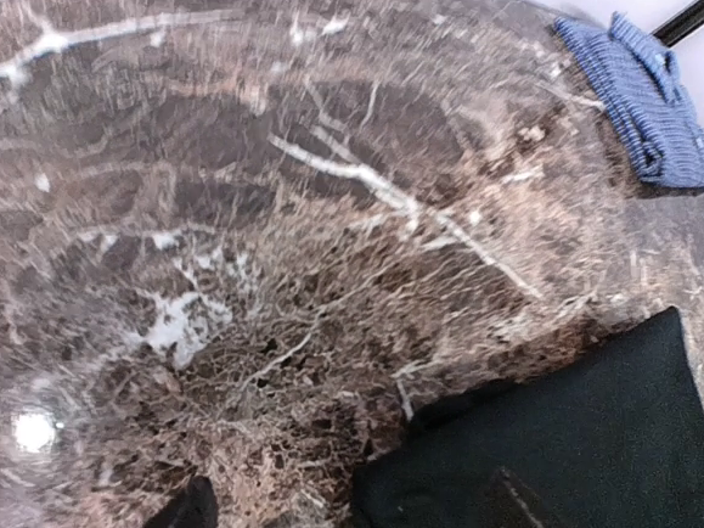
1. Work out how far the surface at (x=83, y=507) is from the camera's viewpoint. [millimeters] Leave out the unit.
110
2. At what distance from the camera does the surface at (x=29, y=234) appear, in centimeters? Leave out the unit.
13.0
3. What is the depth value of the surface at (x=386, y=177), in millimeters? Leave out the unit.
203
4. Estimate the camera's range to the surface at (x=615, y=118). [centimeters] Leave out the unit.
33.5
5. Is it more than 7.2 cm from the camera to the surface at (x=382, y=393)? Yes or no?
Yes
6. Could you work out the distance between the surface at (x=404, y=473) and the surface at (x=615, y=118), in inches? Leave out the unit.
14.8
